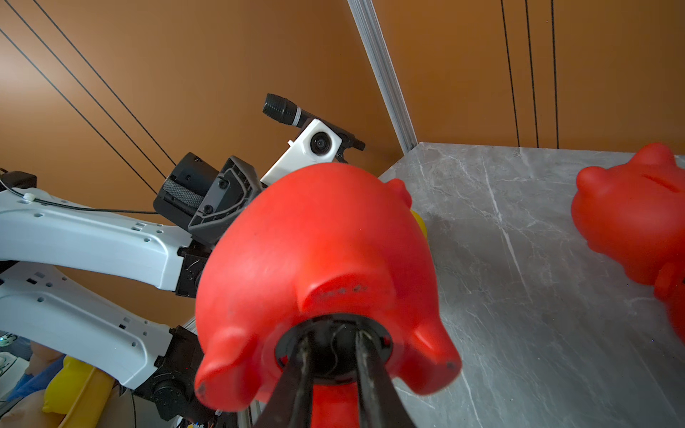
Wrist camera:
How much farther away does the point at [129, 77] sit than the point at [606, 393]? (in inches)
11.2
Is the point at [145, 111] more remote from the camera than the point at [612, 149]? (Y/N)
Y
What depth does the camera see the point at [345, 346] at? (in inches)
3.3
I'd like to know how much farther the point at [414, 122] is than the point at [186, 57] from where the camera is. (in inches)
9.7
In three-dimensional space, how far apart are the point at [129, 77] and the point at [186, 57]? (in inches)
4.7
